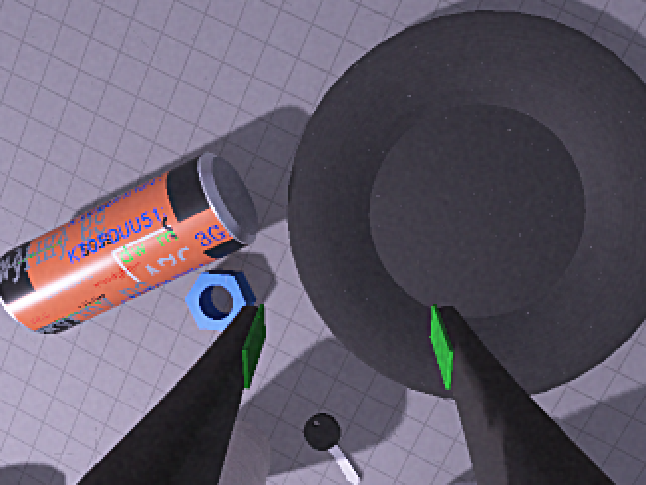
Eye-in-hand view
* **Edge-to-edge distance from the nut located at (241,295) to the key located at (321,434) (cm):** 7.0 cm
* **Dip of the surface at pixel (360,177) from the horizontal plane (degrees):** 21°
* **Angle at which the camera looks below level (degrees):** 77°
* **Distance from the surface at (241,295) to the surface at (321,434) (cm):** 9.6 cm
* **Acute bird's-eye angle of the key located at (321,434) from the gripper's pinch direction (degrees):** 55°
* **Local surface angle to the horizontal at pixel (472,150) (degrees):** 0°
